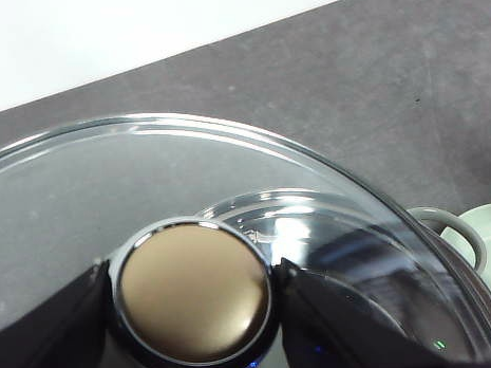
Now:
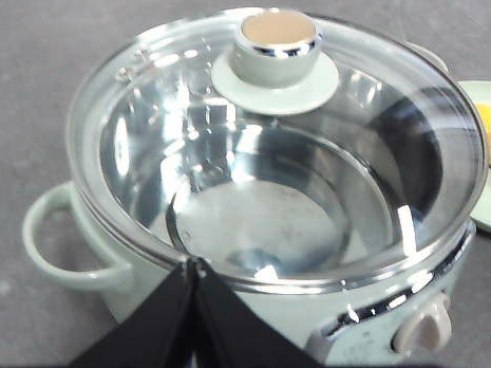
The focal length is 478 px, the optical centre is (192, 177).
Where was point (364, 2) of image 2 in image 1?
[395, 93]
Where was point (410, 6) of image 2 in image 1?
[442, 97]
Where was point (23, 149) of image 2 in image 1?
hidden
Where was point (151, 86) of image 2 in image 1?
hidden
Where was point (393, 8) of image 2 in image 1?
[425, 100]
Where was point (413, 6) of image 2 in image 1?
[446, 97]
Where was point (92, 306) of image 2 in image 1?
out of view
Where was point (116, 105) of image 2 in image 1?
hidden
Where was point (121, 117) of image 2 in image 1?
hidden
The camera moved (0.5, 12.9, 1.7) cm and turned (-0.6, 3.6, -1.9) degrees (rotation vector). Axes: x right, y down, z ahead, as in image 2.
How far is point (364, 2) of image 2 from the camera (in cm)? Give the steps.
Match in image 1: (395, 93)
Lens distortion: small
Corrected for the turn = (395, 93) rotated by (0.6, -3.6, 1.9) degrees = (363, 96)
Shift in y = 96 - 2 = 94 px
Pixels from centre = 96 - 177 = -81 px
Depth = (focal length * move down - pixels from centre * move ahead) / shift = (478 * 12.9 - (-81) * 1.7) / 94 = (6166.2 - (-137.7)) / 94 = 6303.9 / 94 = 67.1 cm
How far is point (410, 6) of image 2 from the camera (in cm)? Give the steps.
Match in image 1: (442, 97)
Lens distortion: small
Corrected for the turn = (442, 97) rotated by (0.6, -3.6, 1.9) degrees = (408, 102)
Shift in y = 102 - 6 = 96 px
Pixels from centre = 102 - 177 = -75 px
Depth = (focal length * move down - pixels from centre * move ahead) / shift = (478 * 12.9 - (-75) * 1.7) / 96 = (6166.2 - (-127.5)) / 96 = 6293.7 / 96 = 65.6 cm
